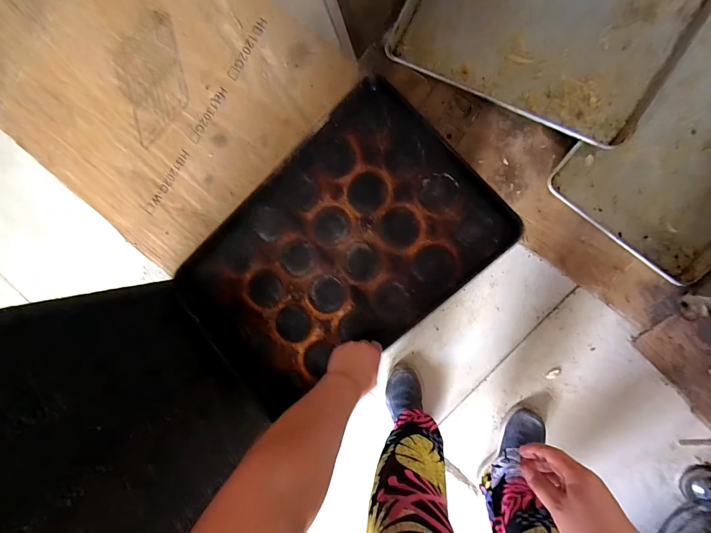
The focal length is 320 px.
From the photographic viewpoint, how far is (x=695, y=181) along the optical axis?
773 millimetres

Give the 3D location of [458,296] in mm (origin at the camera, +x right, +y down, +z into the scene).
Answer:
(278, 82, 878)

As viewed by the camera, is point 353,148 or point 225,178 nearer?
point 353,148

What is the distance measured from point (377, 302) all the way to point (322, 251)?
0.483ft

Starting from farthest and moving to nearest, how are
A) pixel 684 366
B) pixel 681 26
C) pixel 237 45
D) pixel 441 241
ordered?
pixel 237 45, pixel 684 366, pixel 681 26, pixel 441 241

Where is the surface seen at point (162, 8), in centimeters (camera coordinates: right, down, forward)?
(-59.3, -79.2, 99.1)

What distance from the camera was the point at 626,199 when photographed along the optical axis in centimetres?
79.8

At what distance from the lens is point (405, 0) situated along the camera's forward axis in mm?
809

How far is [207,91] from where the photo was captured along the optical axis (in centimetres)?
96.9

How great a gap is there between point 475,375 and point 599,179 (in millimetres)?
589

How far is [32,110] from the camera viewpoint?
110.2 cm

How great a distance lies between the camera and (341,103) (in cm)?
59.9

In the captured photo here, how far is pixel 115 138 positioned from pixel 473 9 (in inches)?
44.62

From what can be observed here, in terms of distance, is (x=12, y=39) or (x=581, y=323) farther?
(x=12, y=39)

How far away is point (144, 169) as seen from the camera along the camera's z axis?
1.032 metres

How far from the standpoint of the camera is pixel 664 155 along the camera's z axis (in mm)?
777

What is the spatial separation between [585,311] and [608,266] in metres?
0.124

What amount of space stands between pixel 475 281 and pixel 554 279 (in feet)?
0.635

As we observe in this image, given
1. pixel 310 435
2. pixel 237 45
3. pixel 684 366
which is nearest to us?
pixel 310 435

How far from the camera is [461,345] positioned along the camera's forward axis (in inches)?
35.04

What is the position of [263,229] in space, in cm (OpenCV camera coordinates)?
(-18.8, -7.6, 66.0)

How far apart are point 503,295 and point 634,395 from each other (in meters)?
0.405

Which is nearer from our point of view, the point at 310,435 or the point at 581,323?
the point at 310,435
